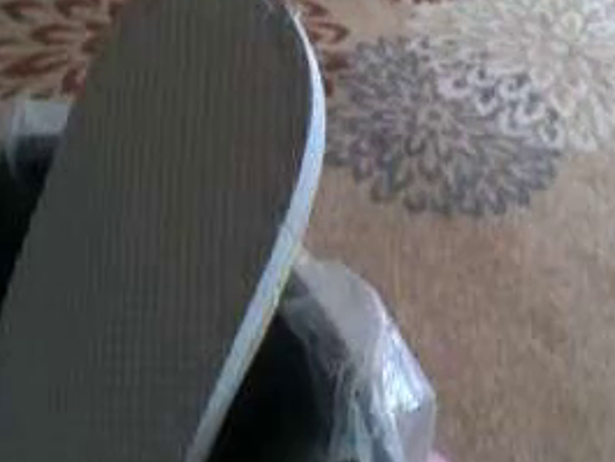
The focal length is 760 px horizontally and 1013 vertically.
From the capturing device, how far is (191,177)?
0.590 feet

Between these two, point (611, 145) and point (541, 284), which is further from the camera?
point (611, 145)

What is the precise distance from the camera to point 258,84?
0.585ft

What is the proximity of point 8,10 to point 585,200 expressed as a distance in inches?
31.26

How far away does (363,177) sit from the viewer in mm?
890

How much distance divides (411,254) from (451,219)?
69 mm

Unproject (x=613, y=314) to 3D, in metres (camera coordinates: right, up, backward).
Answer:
(0.316, -0.065, -0.759)

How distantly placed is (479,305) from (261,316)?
0.62 meters

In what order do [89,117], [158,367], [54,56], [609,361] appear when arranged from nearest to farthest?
[158,367]
[89,117]
[609,361]
[54,56]

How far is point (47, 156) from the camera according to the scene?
225 millimetres

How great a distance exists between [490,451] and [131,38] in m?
0.52

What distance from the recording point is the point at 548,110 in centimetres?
100.9

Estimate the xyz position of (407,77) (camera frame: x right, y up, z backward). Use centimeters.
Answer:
(13.8, 15.4, -104.2)

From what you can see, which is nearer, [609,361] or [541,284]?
[609,361]

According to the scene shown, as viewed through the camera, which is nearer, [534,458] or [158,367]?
[158,367]

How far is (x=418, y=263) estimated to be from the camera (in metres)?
0.80

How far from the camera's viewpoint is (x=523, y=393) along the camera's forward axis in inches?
27.02

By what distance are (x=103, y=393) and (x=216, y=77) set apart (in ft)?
0.20

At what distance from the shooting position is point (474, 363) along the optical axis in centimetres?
71.1

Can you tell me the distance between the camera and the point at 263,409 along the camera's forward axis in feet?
0.58

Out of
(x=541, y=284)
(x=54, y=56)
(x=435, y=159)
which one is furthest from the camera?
(x=54, y=56)

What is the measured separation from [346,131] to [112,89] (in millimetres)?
752

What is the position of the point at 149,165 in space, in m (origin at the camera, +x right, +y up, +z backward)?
(-0.037, 0.011, -0.187)
